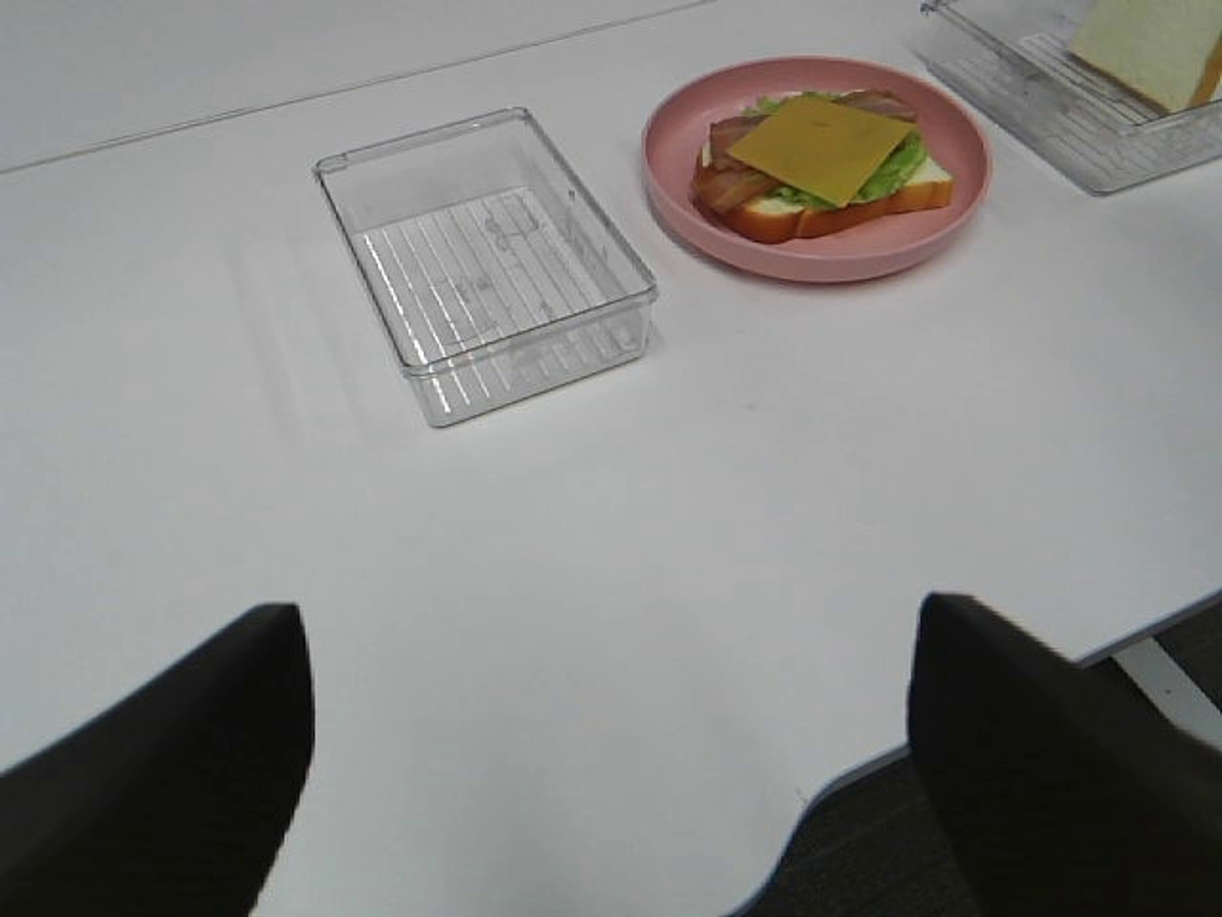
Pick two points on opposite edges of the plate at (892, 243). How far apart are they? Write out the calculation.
Actual size: about 20.4 cm
Edge pixels: (644, 170), (990, 170)
Apparent size = 990 - 644 = 346 px
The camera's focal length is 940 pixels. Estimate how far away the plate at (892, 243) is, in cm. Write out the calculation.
Depth = focal length * actual size / apparent size = 940 * 20.4 / 346 = 55.4 cm
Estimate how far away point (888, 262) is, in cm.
52.3
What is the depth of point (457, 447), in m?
0.467
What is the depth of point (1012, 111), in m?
0.625
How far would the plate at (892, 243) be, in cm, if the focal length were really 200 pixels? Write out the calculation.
Depth = focal length * actual size / apparent size = 200 * 20.4 / 346 = 11.8 cm
